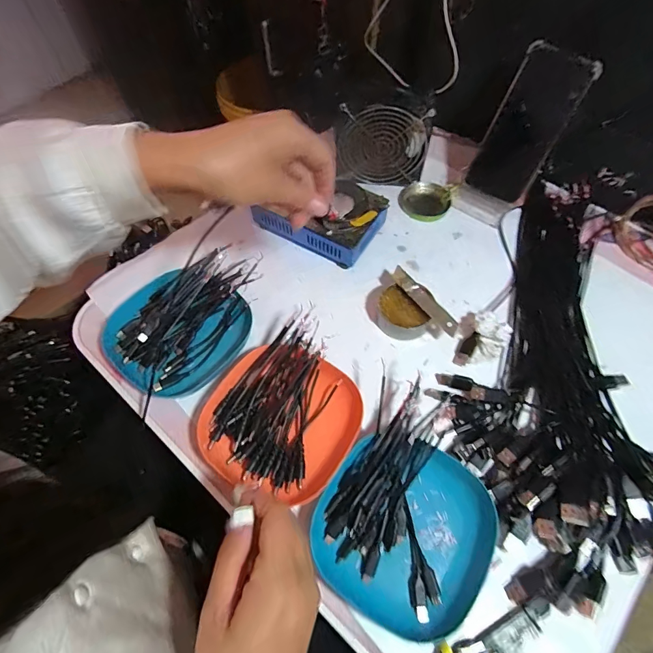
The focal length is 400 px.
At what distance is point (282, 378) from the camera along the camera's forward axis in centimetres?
40.1

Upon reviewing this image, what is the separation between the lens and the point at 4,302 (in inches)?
12.64

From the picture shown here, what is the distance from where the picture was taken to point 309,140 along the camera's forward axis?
0.977 feet

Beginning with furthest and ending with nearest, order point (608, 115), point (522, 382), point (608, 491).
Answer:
1. point (608, 115)
2. point (522, 382)
3. point (608, 491)

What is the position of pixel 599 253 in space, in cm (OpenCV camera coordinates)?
(34.0, -9.1, 49.6)

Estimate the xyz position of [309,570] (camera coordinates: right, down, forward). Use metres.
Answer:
(-0.011, 0.153, 0.250)

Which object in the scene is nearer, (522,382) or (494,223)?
(522,382)

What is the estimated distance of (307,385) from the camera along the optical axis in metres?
0.398

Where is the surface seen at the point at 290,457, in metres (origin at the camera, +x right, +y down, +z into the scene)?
(-0.034, 0.124, 0.378)

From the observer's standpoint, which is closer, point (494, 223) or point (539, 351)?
point (539, 351)

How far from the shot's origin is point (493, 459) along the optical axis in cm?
37.5

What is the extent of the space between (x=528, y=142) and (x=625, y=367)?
0.286 m

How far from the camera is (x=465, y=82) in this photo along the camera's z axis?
1.789ft

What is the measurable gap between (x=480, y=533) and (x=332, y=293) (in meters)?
0.289

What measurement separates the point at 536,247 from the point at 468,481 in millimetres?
315

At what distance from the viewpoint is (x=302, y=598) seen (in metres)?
0.236

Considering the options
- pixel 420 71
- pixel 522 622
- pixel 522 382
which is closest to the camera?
pixel 522 622

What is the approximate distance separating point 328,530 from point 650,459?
0.299 metres

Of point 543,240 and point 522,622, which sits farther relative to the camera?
point 543,240

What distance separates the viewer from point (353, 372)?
43.0cm

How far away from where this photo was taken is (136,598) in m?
0.276

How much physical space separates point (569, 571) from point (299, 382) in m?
0.280

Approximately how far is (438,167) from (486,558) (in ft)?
1.617
